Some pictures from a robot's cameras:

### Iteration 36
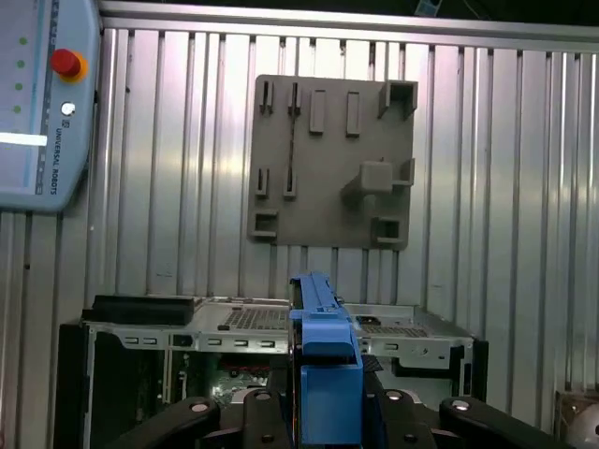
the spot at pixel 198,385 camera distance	43.7 centimetres
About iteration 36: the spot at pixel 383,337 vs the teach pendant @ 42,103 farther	the teach pendant @ 42,103

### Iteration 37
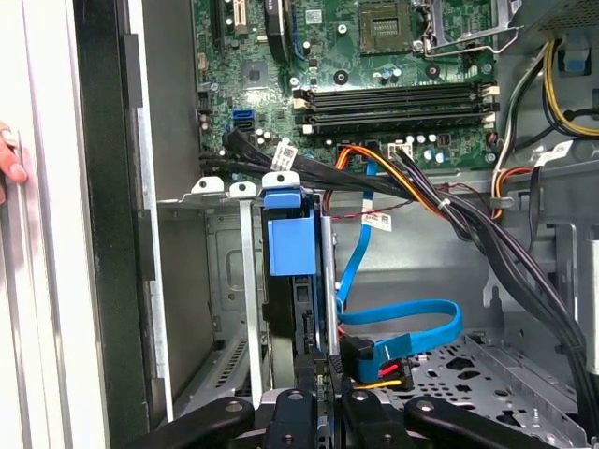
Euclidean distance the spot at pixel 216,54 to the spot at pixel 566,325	31.1 centimetres
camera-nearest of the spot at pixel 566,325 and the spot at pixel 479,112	the spot at pixel 566,325
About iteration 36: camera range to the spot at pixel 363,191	34.3 centimetres
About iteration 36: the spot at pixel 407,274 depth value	48.7 centimetres
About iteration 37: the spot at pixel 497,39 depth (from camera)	28.9 centimetres
